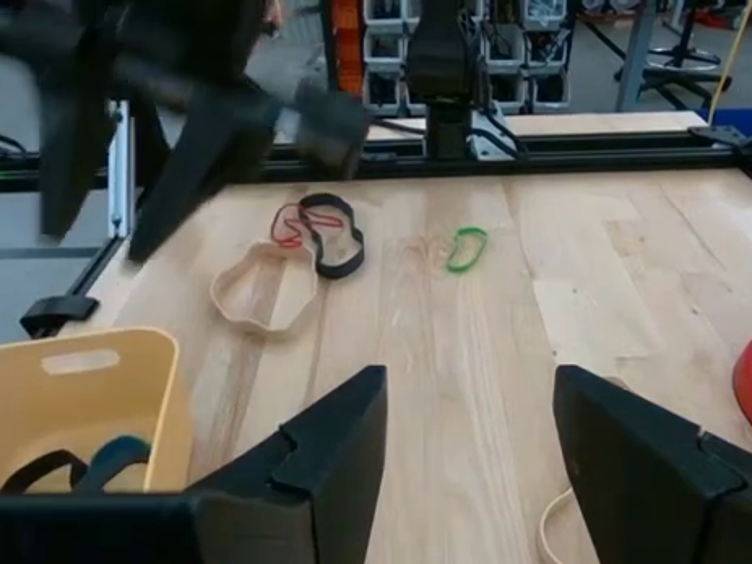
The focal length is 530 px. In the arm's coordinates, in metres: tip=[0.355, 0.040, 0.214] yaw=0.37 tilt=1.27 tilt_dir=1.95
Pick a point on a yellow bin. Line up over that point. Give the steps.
Yellow bin: pixel (43, 397)
Going straight down, the gripper lands: below the picture
Error right in the picture ≈ -0.266 m
Error up in the picture ≈ 0.152 m
Picture right, in the arm's axes = (cos(yaw), sin(yaw)) = (cos(0.37), sin(0.37)) = (0.932, 0.362)
Picture up, in the arm's axes = (-sin(yaw), cos(yaw)) = (-0.362, 0.932)
Move = error right * picture right + error up * picture up = -0.266 * (0.932, 0.362) + 0.152 * (-0.362, 0.932) = (-0.303, 0.045) m
Target = tip + move = (0.355, 0.040) + (-0.303, 0.045) = (0.052, 0.085) m
Length of the move = sqrt((-0.303)^2 + 0.045^2) = 0.306 m
Lined up before moving (within 0.02 m)? 0.306 >= 0.02, so no
